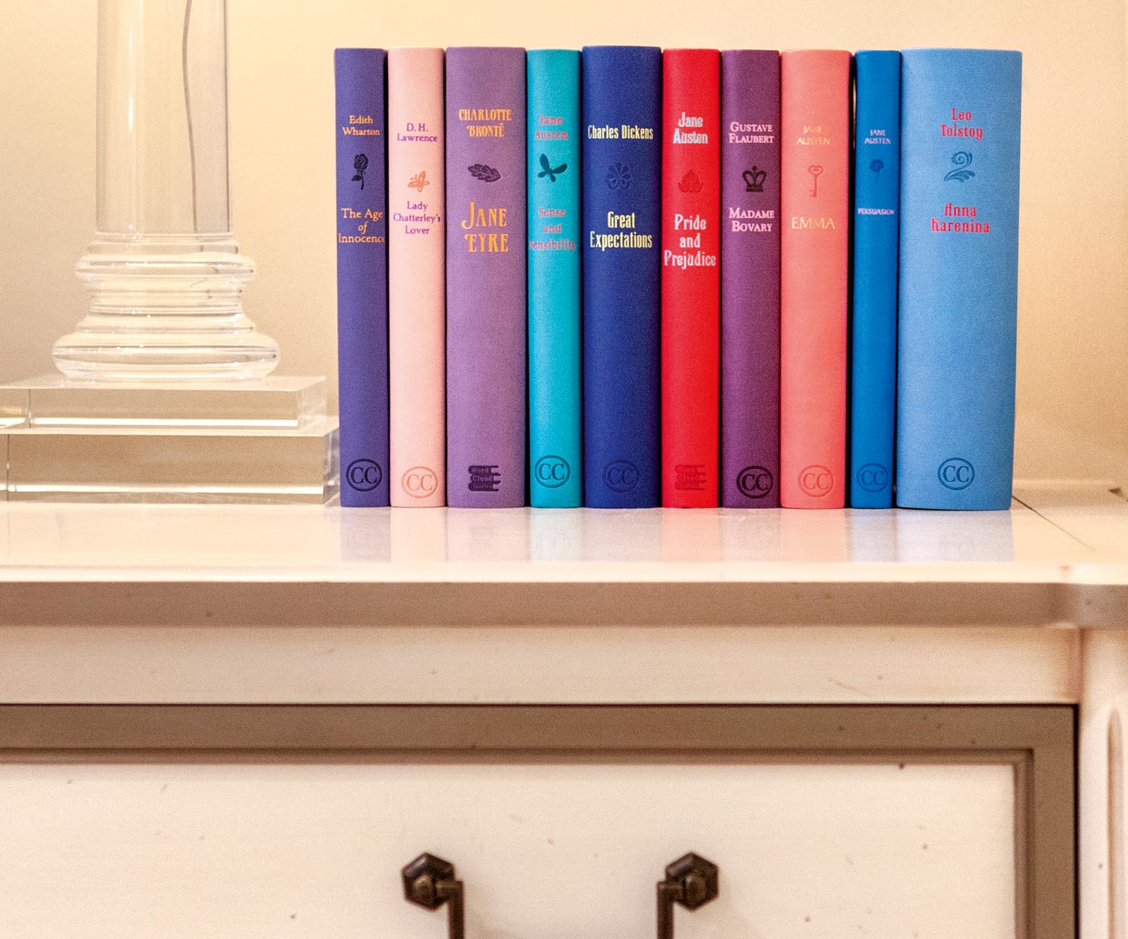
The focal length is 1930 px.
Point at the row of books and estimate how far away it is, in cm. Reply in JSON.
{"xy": [679, 278], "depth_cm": 82.0}
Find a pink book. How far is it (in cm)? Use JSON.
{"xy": [813, 279], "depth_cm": 81.8}
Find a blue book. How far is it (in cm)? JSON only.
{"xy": [958, 279], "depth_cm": 80.7}
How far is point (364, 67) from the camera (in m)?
0.815
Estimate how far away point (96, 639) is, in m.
0.686
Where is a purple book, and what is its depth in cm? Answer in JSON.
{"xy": [484, 277], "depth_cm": 81.9}
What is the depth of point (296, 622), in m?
0.672
